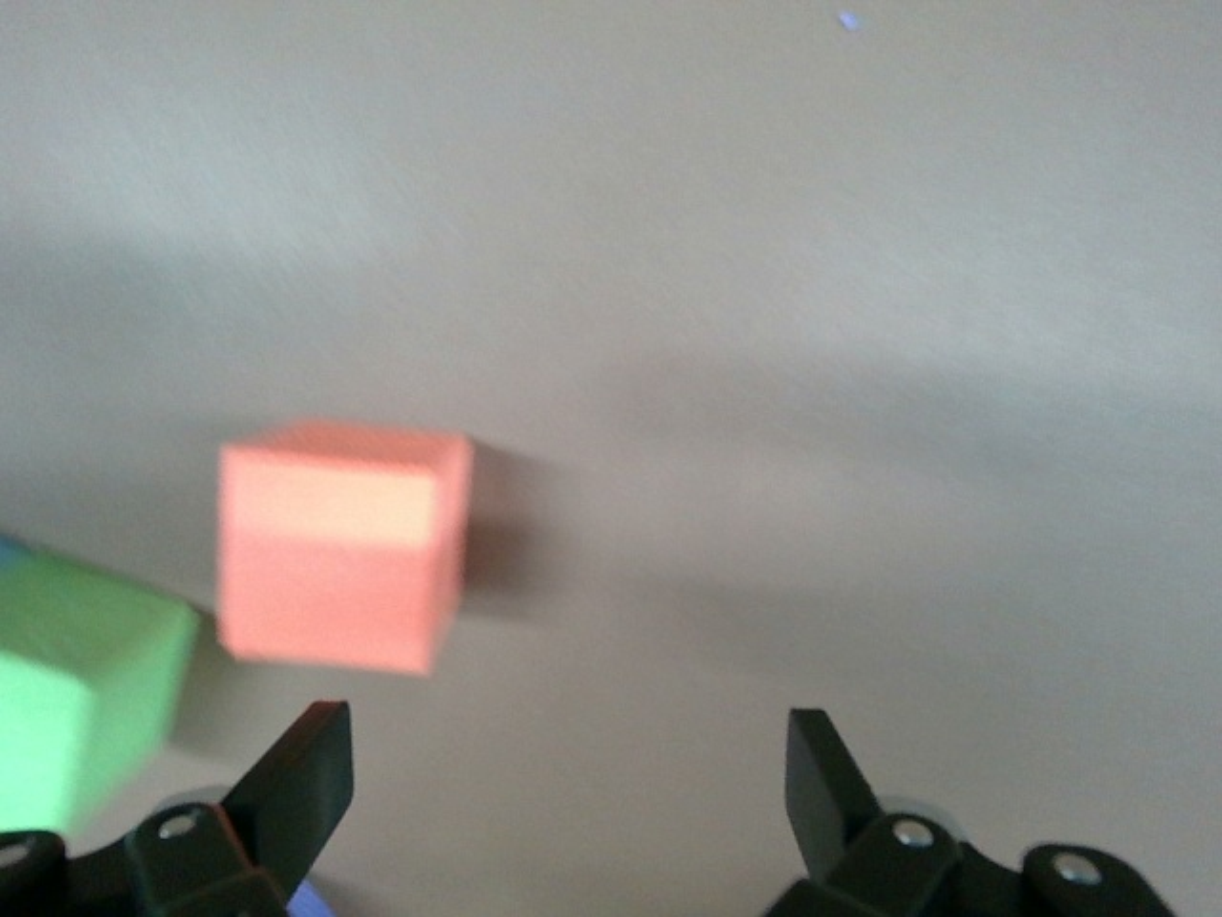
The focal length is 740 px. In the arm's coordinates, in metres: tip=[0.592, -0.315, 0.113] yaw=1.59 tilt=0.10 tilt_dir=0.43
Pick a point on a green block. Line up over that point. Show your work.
Green block: at (77, 698)
Going straight down, the gripper lands at: (577, 575)
Gap right in the image ≈ -0.150 m
Gap up in the image ≈ -0.015 m
Image right, in the arm's axes = (cos(yaw), sin(yaw)) = (cos(1.59), sin(1.59)) = (-0.019, 1.000)
Image up, in the arm's axes = (-sin(yaw), cos(yaw)) = (-1.000, -0.019)
Move = gap right × image right + gap up × image up = -0.150 × (-0.019, 1.000) + (-0.015) × (-1.000, -0.019) = (0.018, -0.150) m
Target = tip + move = (0.592, -0.315) + (0.018, -0.150) = (0.610, -0.465) m
Length of the move = √(0.018² + (-0.150)²) = 0.151 m
Already lined up (within 0.02 m)? 0.151 ≥ 0.02, so no
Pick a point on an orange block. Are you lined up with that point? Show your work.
Orange block: at (340, 545)
Going straight down, the gripper lands at: (577, 575)
Gap right in the image ≈ -0.066 m
Gap up in the image ≈ 0.031 m
Image right, in the arm's axes = (cos(yaw), sin(yaw)) = (cos(1.59), sin(1.59)) = (-0.019, 1.000)
Image up, in the arm's axes = (-sin(yaw), cos(yaw)) = (-1.000, -0.019)
Move = gap right × image right + gap up × image up = -0.066 × (-0.019, 1.000) + 0.031 × (-1.000, -0.019) = (-0.030, -0.067) m
Target = tip + move = (0.592, -0.315) + (-0.030, -0.067) = (0.562, -0.382) m
Length of the move = √((-0.030)² + (-0.067)²) = 0.073 m
Lined up (within 0.02 m)? 0.073 ≥ 0.02, so no
